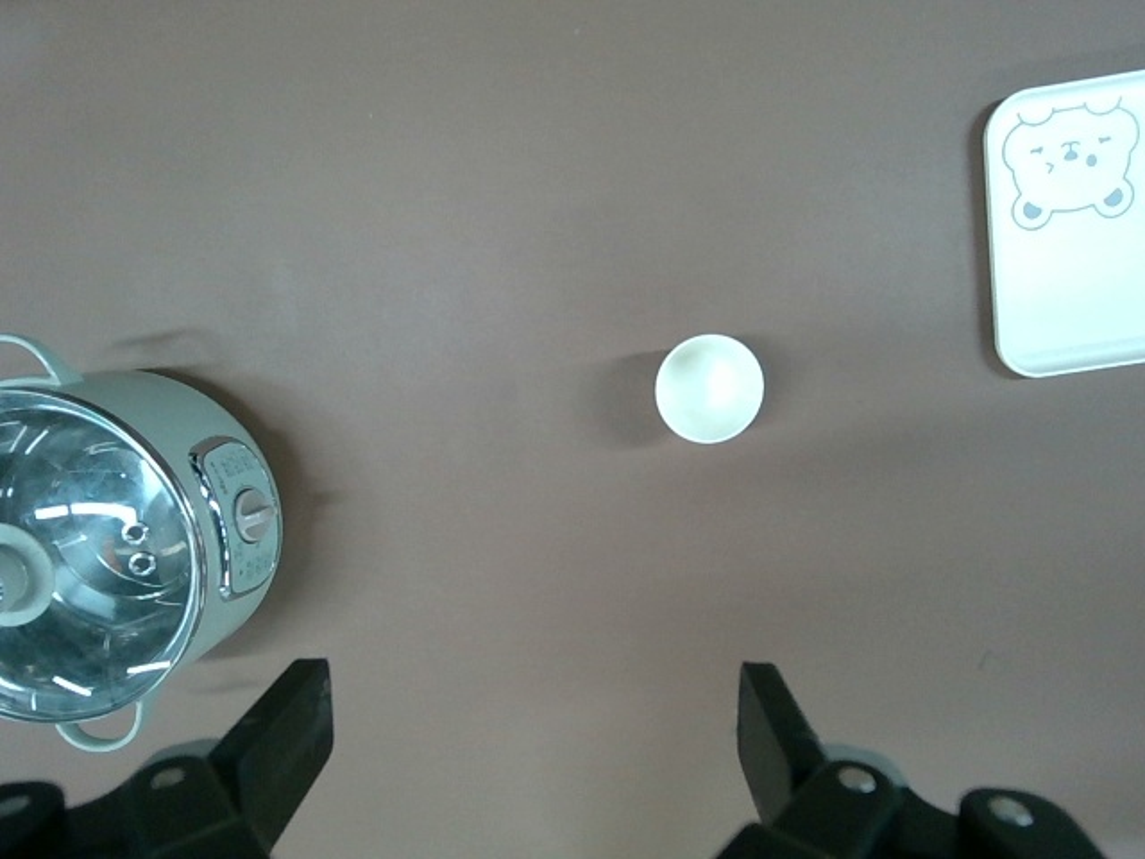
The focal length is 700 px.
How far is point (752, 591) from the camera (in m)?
0.601
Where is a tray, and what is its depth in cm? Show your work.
Position in the image: (1063, 144)
Edges: (1064, 85), (1064, 373)
Span in pixels = 373 − 85 = 288 px
Physical span ≈ 22.2 cm
Distance from the camera = focal length × physical span / span in pixels = 700 × 22.2 / 288 = 54.0 cm
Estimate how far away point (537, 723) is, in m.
0.626
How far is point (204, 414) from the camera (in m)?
0.543
